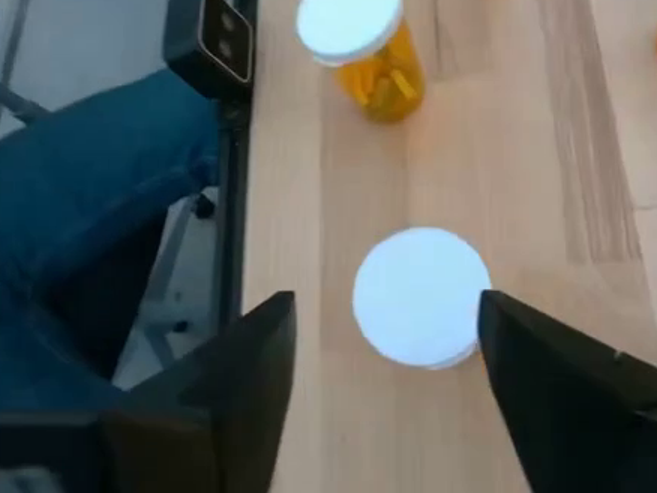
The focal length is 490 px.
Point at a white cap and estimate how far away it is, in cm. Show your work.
Pixel: (422, 280)
Opposite edges: (403, 364), (435, 229)
Size in the image = sqrt((435 - 403)^2 + (364 - 229)^2) = 139 px
Actual size: about 4.4 cm
Depth = focal length * actual size / size in the image = 490 * 4.4 / 139 = 15.5 cm
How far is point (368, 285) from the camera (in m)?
0.162
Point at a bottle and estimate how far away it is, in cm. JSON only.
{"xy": [353, 23], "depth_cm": 19.5}
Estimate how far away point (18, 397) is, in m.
0.537
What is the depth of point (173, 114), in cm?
60.2
